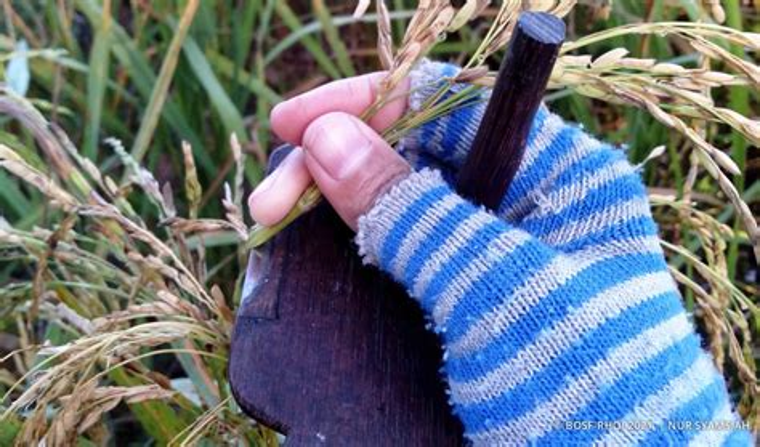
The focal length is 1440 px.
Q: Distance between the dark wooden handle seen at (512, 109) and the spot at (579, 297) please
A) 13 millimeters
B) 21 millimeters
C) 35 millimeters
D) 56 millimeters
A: D
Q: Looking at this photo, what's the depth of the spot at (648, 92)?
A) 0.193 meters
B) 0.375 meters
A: B
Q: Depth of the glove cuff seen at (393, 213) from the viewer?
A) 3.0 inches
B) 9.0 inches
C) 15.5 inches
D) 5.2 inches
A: C
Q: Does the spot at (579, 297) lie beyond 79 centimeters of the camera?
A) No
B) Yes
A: A
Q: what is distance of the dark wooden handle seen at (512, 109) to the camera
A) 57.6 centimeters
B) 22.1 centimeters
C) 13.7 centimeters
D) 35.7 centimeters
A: D
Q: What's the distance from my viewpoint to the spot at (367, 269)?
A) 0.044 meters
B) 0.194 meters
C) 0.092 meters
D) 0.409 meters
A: D
